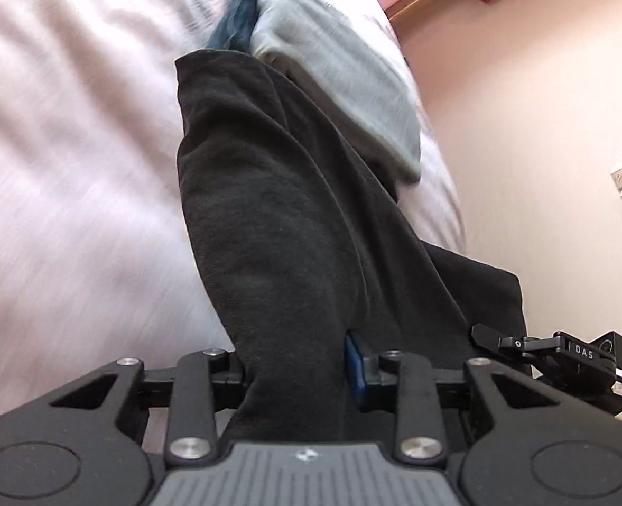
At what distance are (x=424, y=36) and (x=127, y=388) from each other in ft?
6.99

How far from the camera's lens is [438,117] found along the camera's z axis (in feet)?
5.49

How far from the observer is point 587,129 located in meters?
1.17

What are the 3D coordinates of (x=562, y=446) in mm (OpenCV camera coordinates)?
(45, 35, 54)

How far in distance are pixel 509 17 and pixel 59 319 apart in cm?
197.6

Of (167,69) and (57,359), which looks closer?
(57,359)

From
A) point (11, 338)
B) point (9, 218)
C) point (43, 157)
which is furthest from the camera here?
point (43, 157)

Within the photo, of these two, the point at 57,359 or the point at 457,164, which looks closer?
the point at 57,359

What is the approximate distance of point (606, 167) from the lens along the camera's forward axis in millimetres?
1111

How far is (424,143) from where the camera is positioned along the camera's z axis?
0.72m

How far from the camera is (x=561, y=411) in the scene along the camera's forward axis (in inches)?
2.49

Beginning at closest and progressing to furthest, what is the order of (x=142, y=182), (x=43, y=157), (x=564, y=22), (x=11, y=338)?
(x=11, y=338), (x=43, y=157), (x=142, y=182), (x=564, y=22)

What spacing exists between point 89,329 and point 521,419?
0.21 metres

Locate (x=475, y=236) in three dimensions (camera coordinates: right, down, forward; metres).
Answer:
(0.652, -0.064, 1.474)

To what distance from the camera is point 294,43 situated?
1.330ft

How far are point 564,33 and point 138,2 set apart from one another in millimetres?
1679

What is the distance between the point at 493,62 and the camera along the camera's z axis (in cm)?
147.8

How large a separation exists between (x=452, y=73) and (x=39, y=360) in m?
1.90

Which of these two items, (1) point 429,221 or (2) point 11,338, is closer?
(2) point 11,338

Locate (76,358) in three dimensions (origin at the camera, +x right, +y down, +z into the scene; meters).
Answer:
(-0.128, 0.059, 0.185)

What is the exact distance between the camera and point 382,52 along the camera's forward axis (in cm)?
75.5

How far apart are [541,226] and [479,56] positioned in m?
0.84

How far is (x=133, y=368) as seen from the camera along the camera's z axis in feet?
0.29
